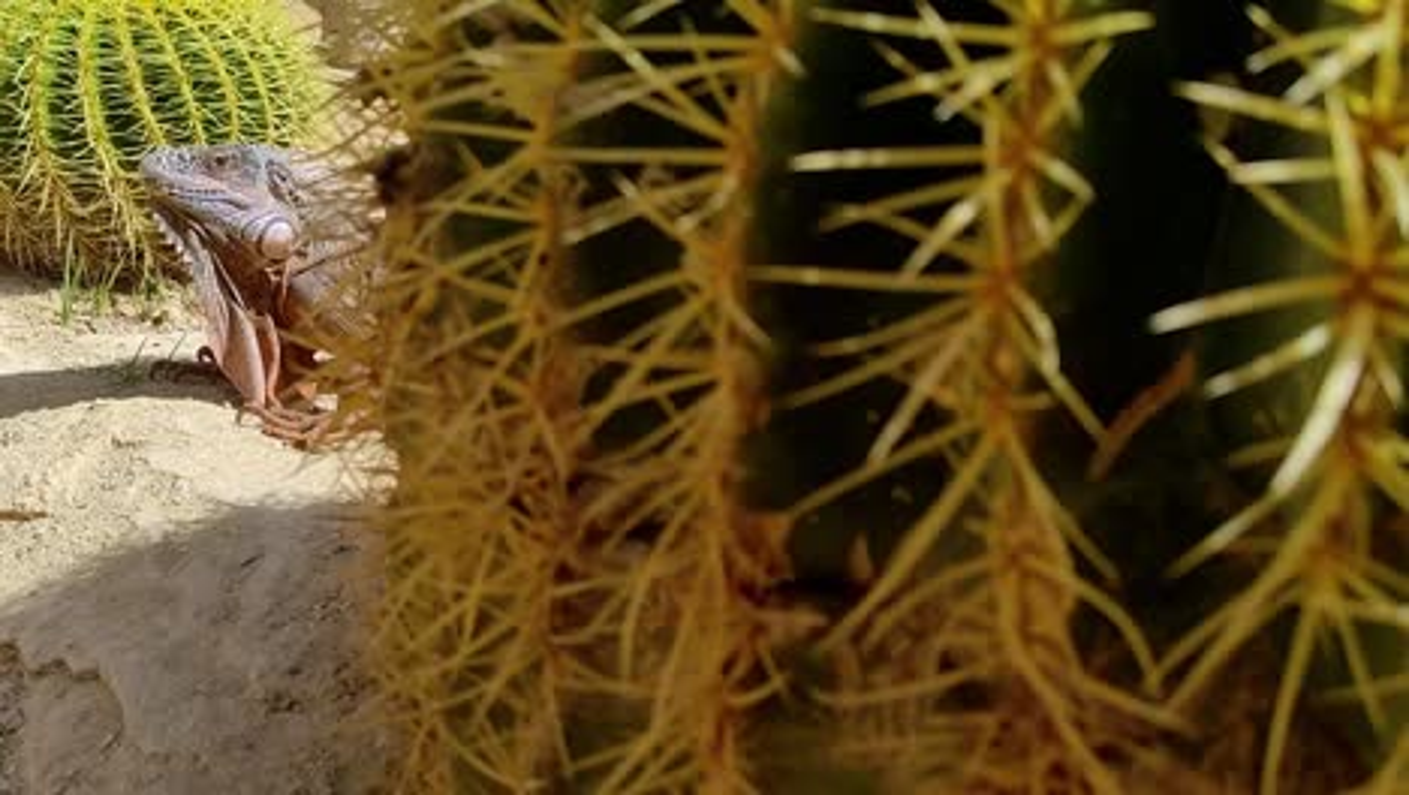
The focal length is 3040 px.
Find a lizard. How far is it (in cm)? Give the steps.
Position in the image: (257, 269)
Endpoints: (218, 146), (311, 435)
Span in the image = √((311 − 218)² + (435 − 146)²) = 304 px
Real span ≈ 14.0 cm
Distance from the camera = focal length × real span / span in the image = 3040 × 14.0 / 304 = 140.0 cm
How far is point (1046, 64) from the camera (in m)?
0.699
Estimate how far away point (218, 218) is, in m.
1.420
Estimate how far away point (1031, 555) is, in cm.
71.5
